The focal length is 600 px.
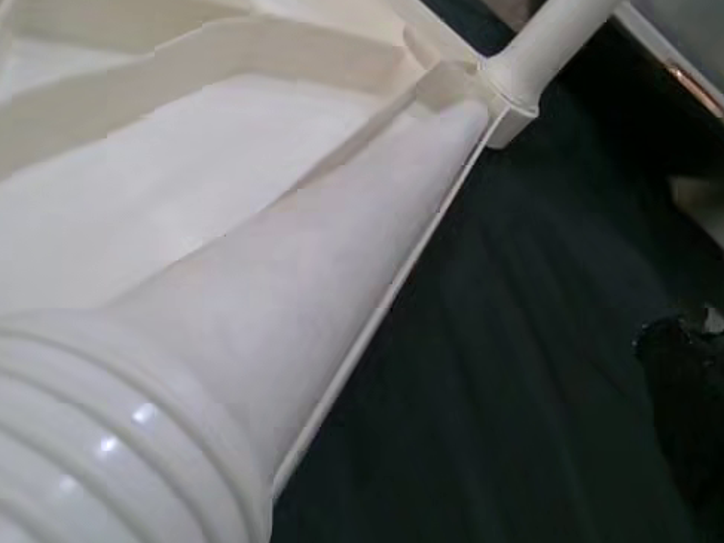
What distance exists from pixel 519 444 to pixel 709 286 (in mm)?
345

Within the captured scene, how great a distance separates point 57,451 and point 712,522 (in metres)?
0.078

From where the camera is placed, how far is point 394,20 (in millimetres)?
350

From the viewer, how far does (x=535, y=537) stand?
0.226 metres

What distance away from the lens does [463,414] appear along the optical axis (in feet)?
0.803

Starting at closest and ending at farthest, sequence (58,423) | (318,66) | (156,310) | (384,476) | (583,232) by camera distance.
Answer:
(58,423), (156,310), (384,476), (318,66), (583,232)

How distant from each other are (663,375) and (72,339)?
8.4 cm

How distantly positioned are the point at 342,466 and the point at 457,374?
0.078m

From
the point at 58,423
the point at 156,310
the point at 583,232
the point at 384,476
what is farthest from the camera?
the point at 583,232

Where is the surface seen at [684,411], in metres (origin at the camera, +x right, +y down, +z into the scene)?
(0.046, 0.020, 0.083)

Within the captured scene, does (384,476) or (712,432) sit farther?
(384,476)

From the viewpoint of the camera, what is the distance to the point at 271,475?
0.093 meters

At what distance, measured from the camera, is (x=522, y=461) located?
247 mm

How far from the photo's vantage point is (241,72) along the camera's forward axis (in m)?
0.266

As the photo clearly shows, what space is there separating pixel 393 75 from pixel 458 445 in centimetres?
19.7

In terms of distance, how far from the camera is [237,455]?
3.20 inches

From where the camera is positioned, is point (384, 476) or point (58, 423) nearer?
point (58, 423)

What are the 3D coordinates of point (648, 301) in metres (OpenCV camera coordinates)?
(0.201, 0.021, 0.409)

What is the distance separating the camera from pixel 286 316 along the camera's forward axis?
0.366 feet

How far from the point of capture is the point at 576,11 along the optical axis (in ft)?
1.097

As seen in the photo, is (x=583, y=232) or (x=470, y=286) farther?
(x=583, y=232)

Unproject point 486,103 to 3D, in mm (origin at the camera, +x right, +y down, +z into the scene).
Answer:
(77, -102, 364)

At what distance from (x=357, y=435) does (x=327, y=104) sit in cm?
15.3
